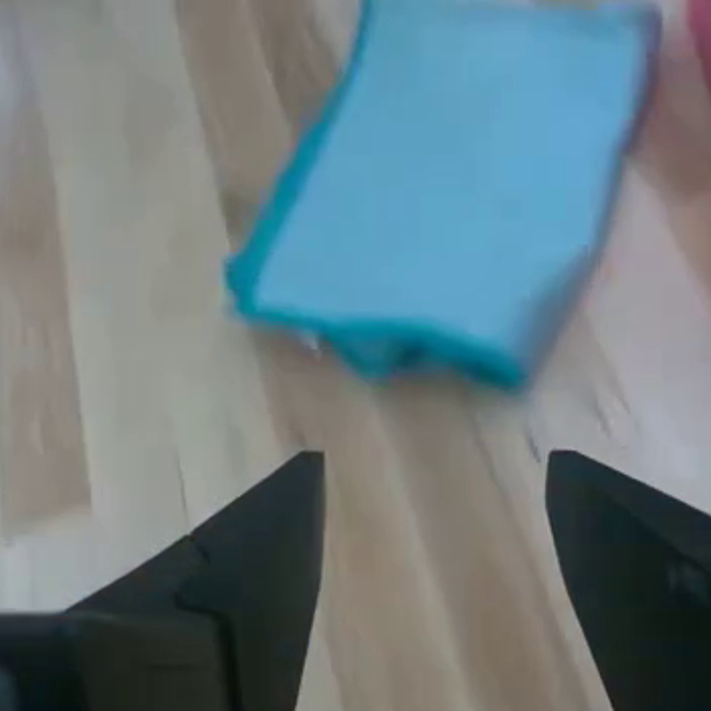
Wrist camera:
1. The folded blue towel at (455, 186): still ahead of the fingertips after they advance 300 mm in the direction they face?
Nope.
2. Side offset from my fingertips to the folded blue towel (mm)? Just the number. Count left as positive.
-22
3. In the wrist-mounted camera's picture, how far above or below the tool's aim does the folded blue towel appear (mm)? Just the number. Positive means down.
-28
